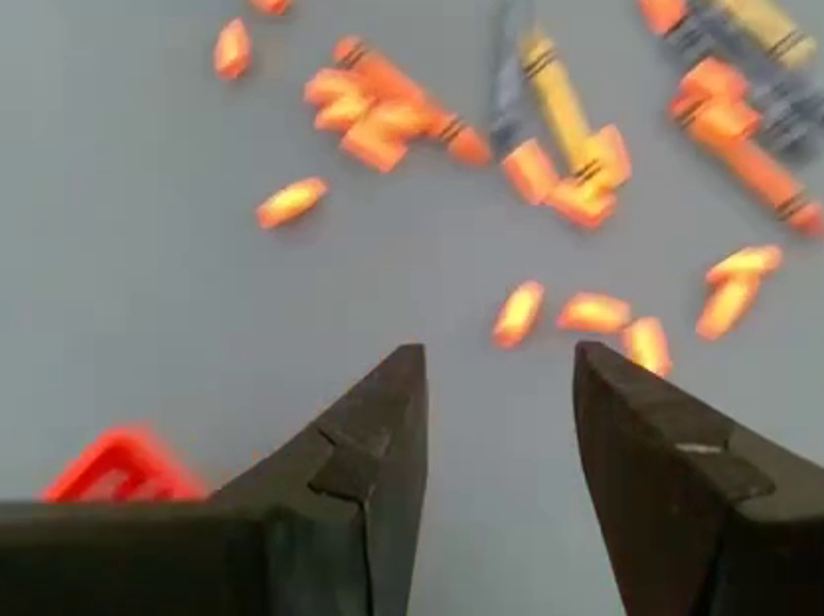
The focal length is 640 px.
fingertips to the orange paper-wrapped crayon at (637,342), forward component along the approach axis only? 13.8 cm.
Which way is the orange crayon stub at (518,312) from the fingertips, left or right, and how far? 2.1 cm to the right.
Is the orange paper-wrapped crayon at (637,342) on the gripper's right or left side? Right.
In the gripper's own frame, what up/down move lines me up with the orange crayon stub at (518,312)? 5.1 cm down.
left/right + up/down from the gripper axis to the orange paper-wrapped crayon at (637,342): 6.9 cm to the right, 6.2 cm down.
